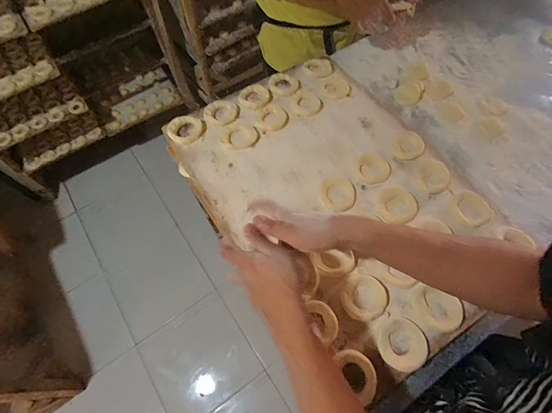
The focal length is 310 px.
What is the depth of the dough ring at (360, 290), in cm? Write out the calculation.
Opposite edges: (365, 274), (365, 322)
Real span ≈ 7.3 cm
Span in the image = 322 − 274 = 48 px
Distance = focal length × real span ÷ span in the image = 310 × 7.3 ÷ 48 = 47.1 cm
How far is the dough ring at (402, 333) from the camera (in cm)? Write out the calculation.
Opposite edges: (403, 317), (403, 373)
Real span ≈ 7.9 cm
Span in the image = 373 − 317 = 56 px
Distance = focal length × real span ÷ span in the image = 310 × 7.9 ÷ 56 = 43.7 cm
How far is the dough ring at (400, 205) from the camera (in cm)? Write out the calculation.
Opposite edges: (378, 205), (418, 205)
Real span ≈ 7.1 cm
Span in the image = 418 − 378 = 40 px
Distance = focal length × real span ÷ span in the image = 310 × 7.1 ÷ 40 = 55.0 cm
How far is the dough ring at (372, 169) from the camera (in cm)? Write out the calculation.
Opposite edges: (357, 169), (391, 169)
Real span ≈ 6.3 cm
Span in the image = 391 − 357 = 34 px
Distance = focal length × real span ÷ span in the image = 310 × 6.3 ÷ 34 = 57.4 cm
